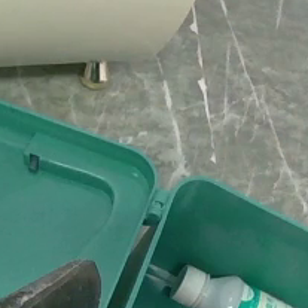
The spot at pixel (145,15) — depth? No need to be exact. ~42 centimetres
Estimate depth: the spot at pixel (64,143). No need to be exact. ~38 centimetres
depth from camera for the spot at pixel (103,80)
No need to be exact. ~53 centimetres
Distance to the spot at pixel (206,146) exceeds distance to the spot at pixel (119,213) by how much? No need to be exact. ~19 centimetres
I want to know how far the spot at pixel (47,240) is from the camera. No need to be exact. ~35 centimetres
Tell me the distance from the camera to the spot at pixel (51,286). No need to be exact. ~13 centimetres
